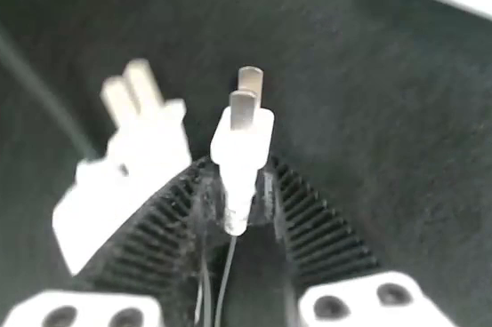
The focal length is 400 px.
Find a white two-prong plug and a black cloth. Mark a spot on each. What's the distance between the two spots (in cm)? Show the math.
White two-prong plug: pixel (148, 148), depth ~ 12.2 cm
Black cloth: pixel (412, 104), depth ~ 12.7 cm
Gap across the image ~ 8.2 cm
Depth gap = 12.7 - 12.2 = 0.5 cm
Straight-line distance = sqrt(gap across the image**2 + depth gap**2) = sqrt(8.2**2 + 0.5**2) = 8.2 cm
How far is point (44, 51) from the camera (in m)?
0.11
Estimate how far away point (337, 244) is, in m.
0.09
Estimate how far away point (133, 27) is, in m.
0.11
